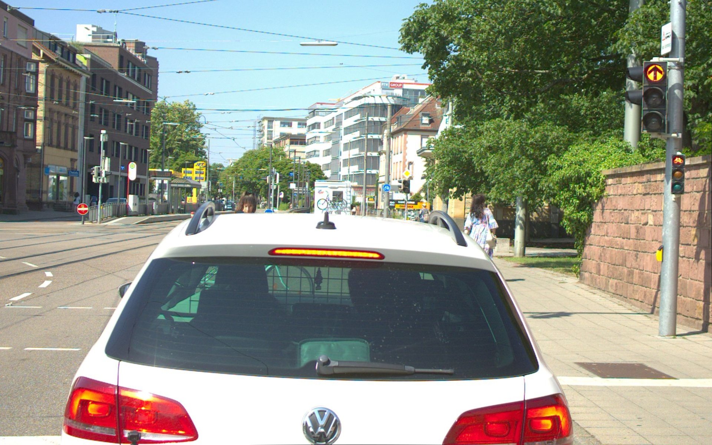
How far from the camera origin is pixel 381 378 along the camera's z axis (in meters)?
3.72

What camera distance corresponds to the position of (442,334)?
3.74 m

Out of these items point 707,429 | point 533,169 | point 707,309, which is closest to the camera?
point 707,429

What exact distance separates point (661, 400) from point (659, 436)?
5.29 feet

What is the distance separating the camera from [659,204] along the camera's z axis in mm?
18353

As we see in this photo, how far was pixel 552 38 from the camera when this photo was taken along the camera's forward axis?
26243 millimetres

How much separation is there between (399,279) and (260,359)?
50 centimetres

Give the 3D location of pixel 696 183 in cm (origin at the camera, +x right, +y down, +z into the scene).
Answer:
(385, -39, 1428)

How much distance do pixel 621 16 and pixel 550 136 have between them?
12372 millimetres

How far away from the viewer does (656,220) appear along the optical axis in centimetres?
1836

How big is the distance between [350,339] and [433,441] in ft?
1.39

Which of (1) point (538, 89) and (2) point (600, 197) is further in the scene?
(1) point (538, 89)

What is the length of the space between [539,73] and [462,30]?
345cm

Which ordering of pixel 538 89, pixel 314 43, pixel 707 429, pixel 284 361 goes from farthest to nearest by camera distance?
pixel 314 43, pixel 538 89, pixel 707 429, pixel 284 361

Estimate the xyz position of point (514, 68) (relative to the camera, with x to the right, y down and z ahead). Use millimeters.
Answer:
(3647, -3376, 28853)

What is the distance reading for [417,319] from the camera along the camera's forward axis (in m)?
3.89

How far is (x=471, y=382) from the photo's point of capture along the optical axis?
3.70 m

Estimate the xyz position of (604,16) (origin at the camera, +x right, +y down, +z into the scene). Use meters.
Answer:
(5.08, -4.05, 25.72)

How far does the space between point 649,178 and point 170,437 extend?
16207mm

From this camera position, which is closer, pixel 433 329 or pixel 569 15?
pixel 433 329

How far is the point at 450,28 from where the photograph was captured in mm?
27526

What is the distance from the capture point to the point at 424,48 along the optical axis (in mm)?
27824

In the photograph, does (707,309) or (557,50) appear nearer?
(707,309)
